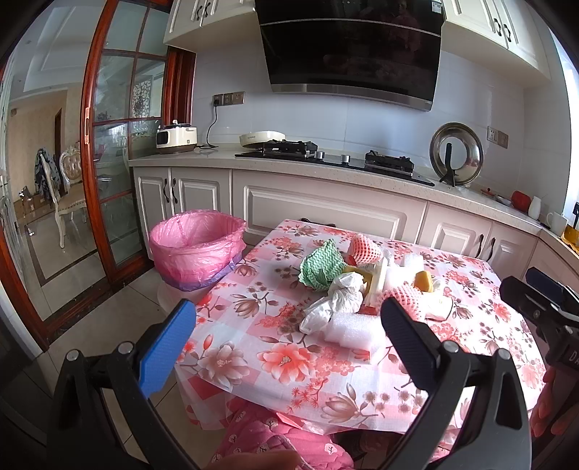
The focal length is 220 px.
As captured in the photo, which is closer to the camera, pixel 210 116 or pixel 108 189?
pixel 108 189

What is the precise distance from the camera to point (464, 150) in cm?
71.4

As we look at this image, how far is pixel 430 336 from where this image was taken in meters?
0.071

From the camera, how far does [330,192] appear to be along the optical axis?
749 millimetres

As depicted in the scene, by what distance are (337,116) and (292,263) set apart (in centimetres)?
99.0

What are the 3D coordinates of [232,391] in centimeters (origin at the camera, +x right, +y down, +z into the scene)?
(-7.7, 20.8, 24.3)

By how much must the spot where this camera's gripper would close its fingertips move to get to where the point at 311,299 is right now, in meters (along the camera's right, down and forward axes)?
(0.044, 0.086, 0.299)

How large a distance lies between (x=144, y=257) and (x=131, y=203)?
0.420m

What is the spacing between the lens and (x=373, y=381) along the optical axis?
261 millimetres

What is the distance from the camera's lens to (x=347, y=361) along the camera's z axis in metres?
0.298

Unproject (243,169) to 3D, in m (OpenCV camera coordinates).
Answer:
(-0.175, -0.266, 0.826)

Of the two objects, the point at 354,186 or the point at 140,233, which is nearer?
the point at 354,186

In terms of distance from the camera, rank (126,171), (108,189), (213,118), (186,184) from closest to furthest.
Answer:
(186,184), (108,189), (126,171), (213,118)

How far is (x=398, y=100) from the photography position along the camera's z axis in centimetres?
89.2

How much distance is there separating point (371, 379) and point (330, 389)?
0.212 feet

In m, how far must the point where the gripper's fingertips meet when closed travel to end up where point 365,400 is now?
0.240

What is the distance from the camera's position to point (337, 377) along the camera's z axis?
273mm

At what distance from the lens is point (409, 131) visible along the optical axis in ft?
3.310

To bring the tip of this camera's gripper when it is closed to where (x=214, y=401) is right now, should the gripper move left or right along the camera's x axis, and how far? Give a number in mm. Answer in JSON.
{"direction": "left", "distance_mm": 111}

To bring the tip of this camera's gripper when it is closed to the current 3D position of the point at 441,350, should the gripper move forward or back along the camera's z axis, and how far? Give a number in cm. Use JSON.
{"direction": "back", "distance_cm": 6.8}

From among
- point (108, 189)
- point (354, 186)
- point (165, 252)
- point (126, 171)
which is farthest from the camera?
point (126, 171)

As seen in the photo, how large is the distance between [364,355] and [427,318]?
0.585 feet

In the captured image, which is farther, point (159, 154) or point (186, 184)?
point (159, 154)

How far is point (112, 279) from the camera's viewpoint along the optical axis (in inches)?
45.79

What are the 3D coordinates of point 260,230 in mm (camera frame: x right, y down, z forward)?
(-115, -30, 916)

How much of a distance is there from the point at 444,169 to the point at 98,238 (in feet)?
6.461

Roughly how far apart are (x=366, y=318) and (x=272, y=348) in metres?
0.153
